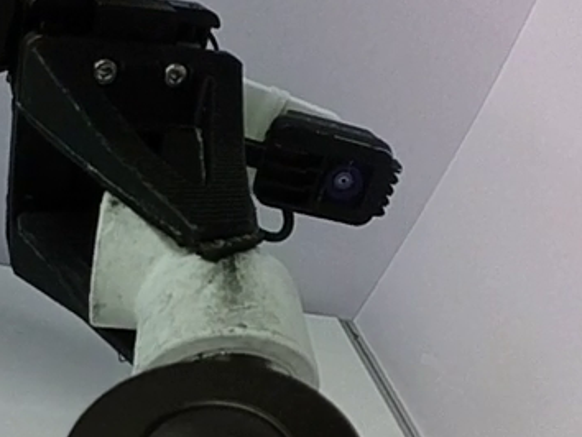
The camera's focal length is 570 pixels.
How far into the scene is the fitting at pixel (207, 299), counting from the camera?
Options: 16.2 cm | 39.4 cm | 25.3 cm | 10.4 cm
10.4 cm
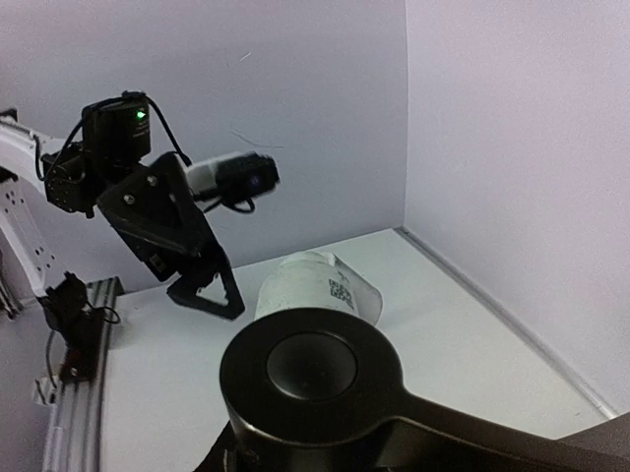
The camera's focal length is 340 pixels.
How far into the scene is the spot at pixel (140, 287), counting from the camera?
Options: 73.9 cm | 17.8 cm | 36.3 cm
73.9 cm
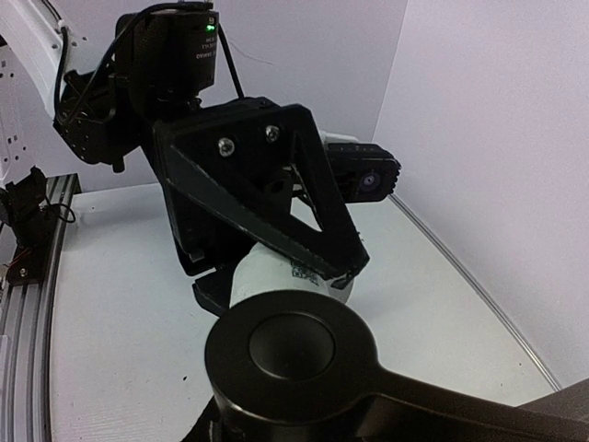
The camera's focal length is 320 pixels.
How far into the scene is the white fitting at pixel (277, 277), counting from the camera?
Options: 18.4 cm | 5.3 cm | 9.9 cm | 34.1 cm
9.9 cm
